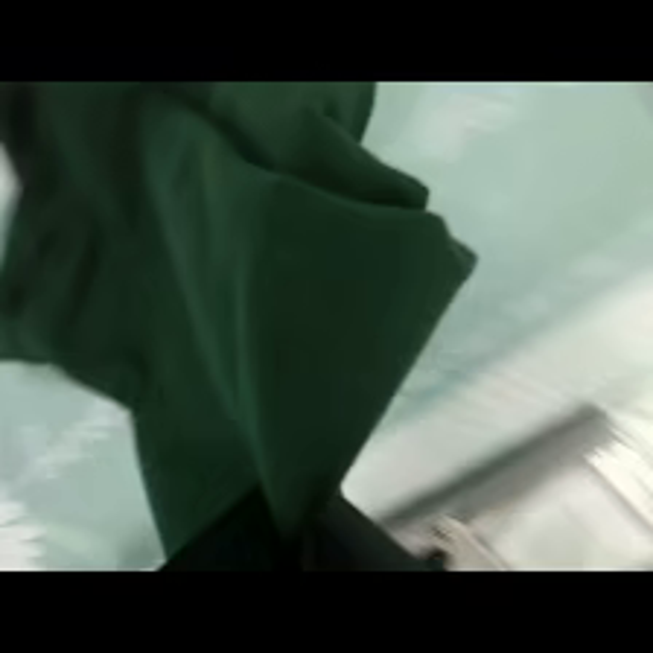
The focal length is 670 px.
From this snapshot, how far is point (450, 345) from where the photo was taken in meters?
0.402

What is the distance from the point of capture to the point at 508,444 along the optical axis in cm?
43.7

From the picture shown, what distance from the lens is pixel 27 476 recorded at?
49.4cm

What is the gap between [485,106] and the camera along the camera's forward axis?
33.3 cm

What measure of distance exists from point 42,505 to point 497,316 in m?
0.355

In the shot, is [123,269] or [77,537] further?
[77,537]

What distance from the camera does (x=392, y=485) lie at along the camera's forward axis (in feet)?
1.523

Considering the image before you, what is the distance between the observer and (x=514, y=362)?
403mm

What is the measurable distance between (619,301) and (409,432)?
147 mm

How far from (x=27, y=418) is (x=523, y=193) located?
35.1cm

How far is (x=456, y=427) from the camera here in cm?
43.3

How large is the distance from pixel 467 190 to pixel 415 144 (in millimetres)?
37

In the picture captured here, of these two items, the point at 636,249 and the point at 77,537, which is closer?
the point at 636,249

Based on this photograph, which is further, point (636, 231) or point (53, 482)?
point (53, 482)

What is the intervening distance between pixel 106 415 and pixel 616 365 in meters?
0.327

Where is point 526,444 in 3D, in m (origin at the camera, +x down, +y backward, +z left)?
(0.053, -0.434, -0.157)

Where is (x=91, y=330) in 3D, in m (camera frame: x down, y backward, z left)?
(-0.018, -0.387, 0.111)

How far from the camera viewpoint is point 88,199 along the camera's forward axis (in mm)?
349

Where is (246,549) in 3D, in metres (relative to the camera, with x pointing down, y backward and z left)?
(0.039, -0.140, 0.008)

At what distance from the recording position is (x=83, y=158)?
0.336 m

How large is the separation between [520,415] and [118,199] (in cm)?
27.4
